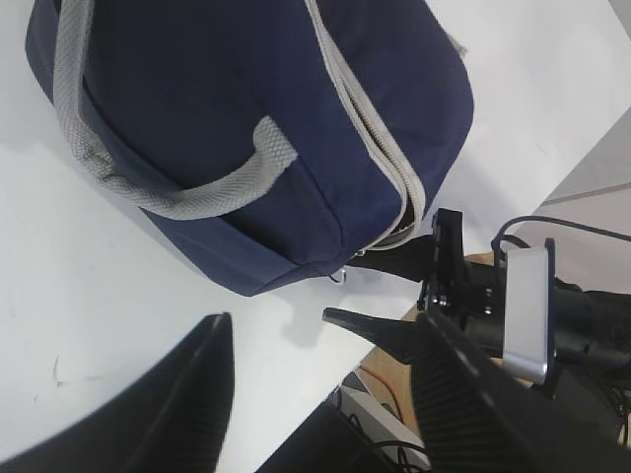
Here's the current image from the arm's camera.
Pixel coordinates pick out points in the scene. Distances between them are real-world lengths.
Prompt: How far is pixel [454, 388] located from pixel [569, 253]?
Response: 116.3 cm

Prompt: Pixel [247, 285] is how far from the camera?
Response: 32.3 cm

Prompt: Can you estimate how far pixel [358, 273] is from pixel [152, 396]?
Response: 37.5 cm

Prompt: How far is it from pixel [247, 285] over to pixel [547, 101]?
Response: 44.3 cm

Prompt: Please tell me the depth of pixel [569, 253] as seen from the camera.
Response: 111.3 cm

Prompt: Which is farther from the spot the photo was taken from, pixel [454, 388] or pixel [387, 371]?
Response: pixel [387, 371]

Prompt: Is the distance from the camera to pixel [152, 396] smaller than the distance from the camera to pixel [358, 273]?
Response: yes

